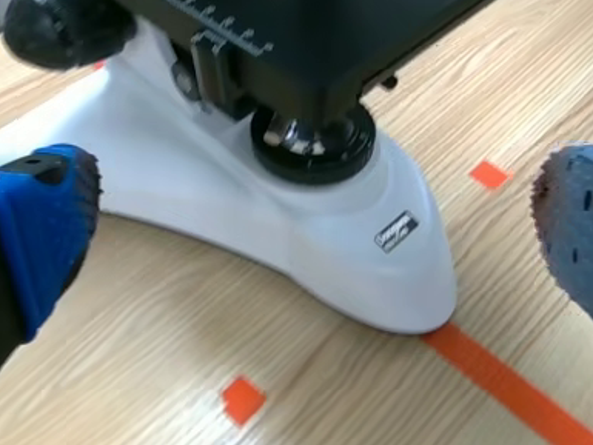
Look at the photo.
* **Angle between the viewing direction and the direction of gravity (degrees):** 37 deg
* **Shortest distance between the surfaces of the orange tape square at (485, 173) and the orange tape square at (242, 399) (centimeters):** 19.7 centimetres
